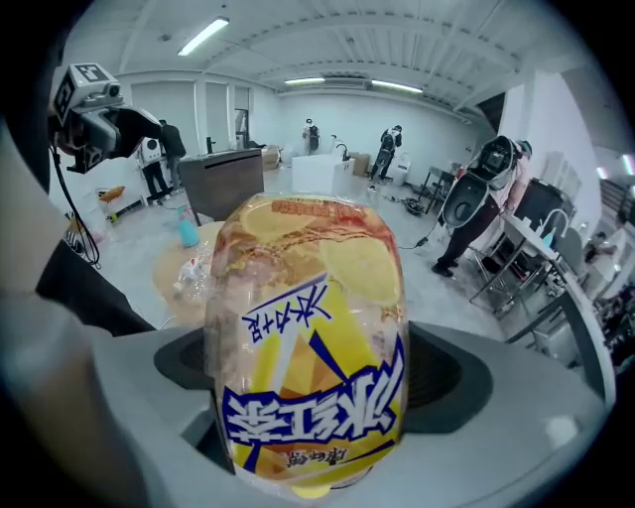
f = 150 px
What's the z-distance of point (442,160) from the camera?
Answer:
3.25 meters
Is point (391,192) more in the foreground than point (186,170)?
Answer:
no
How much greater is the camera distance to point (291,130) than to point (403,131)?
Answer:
1.24 meters
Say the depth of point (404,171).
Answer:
3.77 meters
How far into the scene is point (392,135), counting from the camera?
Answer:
2.81 meters
